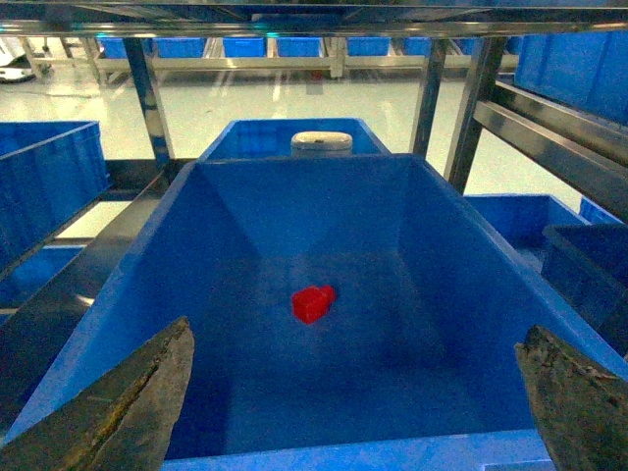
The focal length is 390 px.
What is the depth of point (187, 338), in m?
0.095
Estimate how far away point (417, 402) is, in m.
0.418
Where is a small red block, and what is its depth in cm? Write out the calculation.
Pixel: (314, 303)
Opposite edges: (293, 313), (336, 292)
Apparent size = sqrt((336 - 293)**2 + (313 - 292)**2) = 48 px
Physical size ~ 6.7 cm
Depth = focal length * physical size / apparent size = 390 * 6.7 / 48 = 54.4 cm
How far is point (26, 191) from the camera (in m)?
0.715
